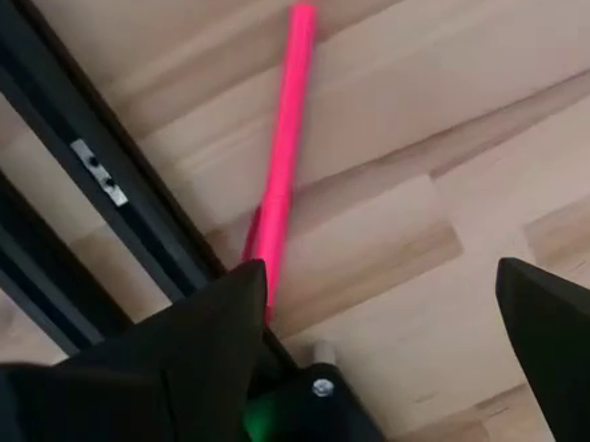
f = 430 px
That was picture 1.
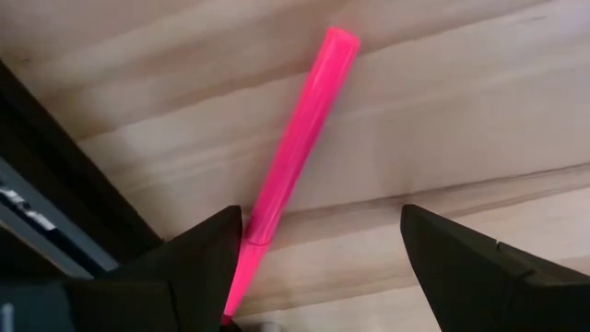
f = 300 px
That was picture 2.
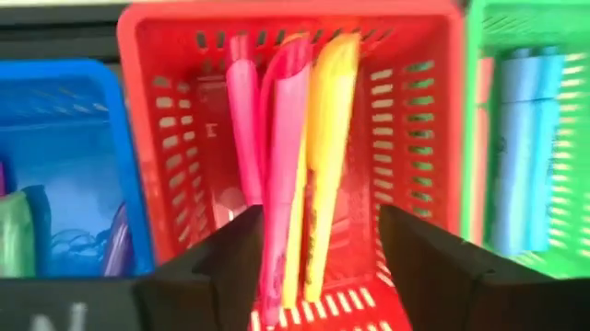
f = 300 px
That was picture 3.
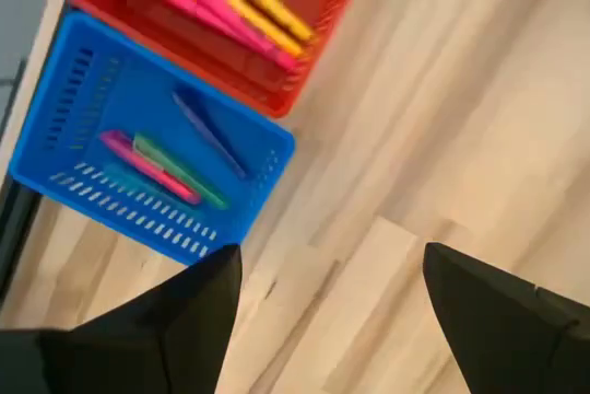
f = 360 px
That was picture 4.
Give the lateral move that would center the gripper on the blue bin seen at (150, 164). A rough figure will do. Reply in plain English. I'd say 13 cm left.
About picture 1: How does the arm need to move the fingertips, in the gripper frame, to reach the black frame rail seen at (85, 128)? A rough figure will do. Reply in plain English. Should be 11 cm left, 3 cm up and 6 cm forward.
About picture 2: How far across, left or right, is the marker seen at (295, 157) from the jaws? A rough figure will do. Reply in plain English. Maybe 1 cm left.
